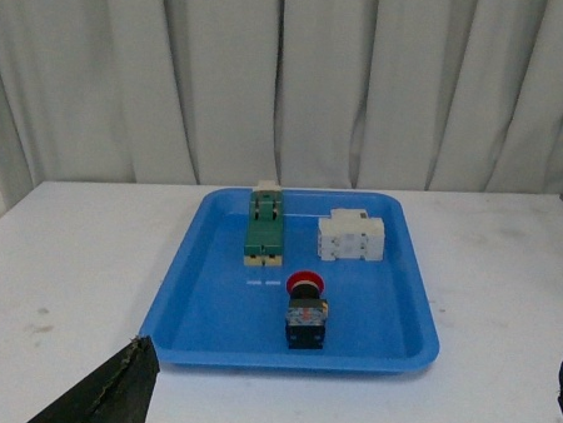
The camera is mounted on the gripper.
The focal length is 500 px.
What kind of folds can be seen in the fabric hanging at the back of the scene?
The fabric hangs in vertical folds.
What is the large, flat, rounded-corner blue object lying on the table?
It is a tray.
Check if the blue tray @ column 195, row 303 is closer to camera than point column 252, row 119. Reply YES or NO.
YES.
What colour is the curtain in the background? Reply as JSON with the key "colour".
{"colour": "grey"}
